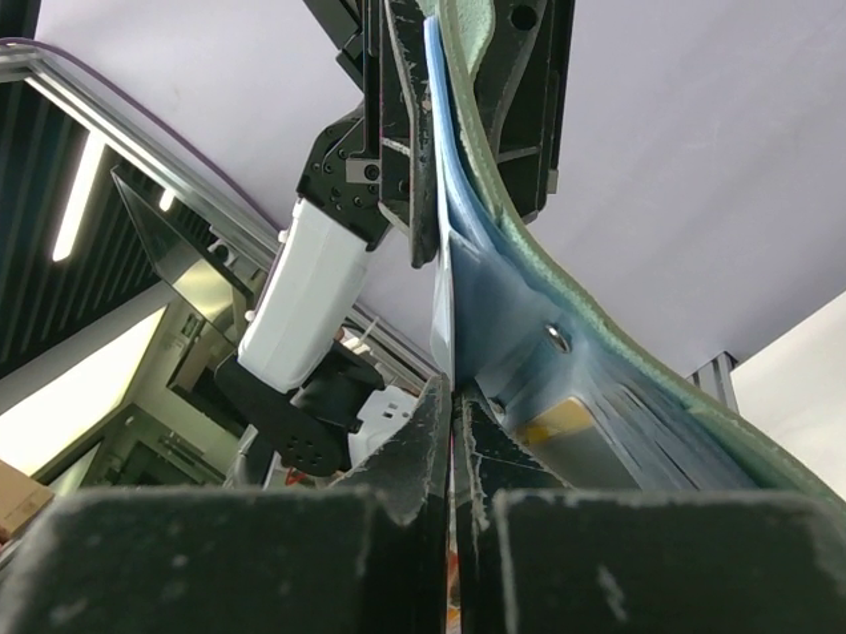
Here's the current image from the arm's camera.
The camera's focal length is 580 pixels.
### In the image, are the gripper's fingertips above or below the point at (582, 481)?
Above

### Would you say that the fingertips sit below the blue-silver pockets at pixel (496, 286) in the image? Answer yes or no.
Yes

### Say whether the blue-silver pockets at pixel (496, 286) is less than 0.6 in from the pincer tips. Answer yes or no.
No

